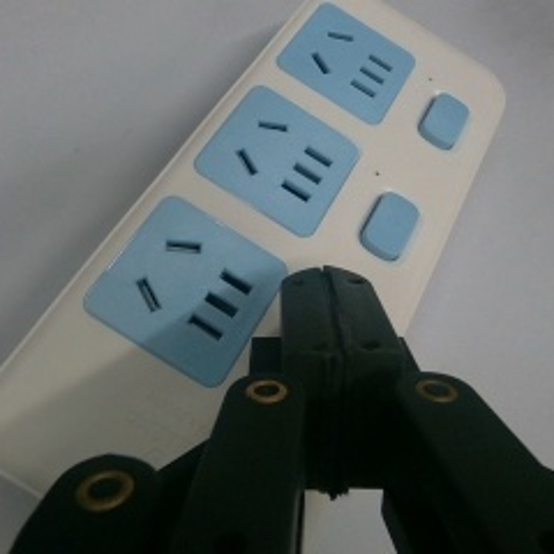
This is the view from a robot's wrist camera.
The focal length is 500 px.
need width of the small blue switch at (388, 227)
Report lengths in cm.
Roughly 1.1 cm.
For this image, determine the depth of the small blue switch at (388, 227). Report lengths in cm.
Roughly 12.9 cm from the viewpoint.
